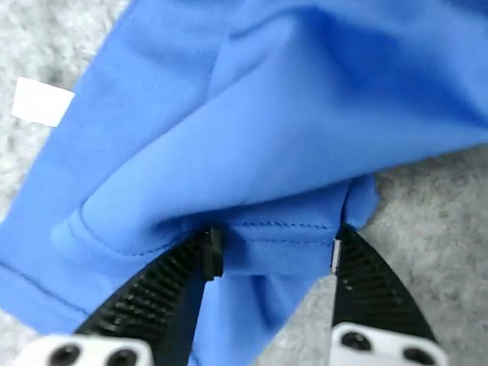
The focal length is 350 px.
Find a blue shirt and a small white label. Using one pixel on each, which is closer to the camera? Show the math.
Blue shirt: pixel (290, 114), depth: about 10.7 cm
Small white label: pixel (43, 102), depth: about 13.6 cm
Depths: 10.7 < 13.6
Closer: blue shirt
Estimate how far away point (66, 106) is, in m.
0.135
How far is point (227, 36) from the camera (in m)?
0.125
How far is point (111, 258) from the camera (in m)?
0.130
